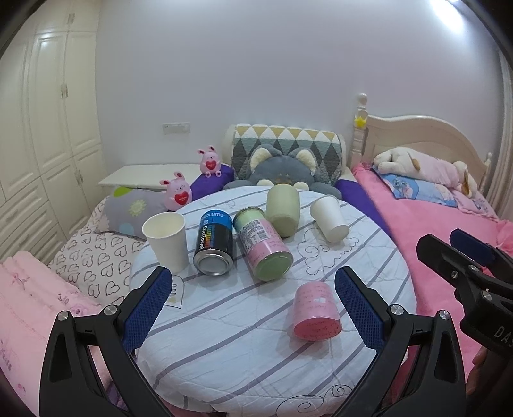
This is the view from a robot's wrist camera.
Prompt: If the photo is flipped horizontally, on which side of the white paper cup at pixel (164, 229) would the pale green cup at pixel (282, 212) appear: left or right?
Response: left

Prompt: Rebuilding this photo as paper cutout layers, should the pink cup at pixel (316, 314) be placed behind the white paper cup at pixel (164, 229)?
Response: no

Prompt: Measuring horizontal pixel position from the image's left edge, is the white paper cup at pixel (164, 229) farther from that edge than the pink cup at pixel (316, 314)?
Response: no

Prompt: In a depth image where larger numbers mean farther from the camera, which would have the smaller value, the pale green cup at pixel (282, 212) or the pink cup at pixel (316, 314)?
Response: the pink cup

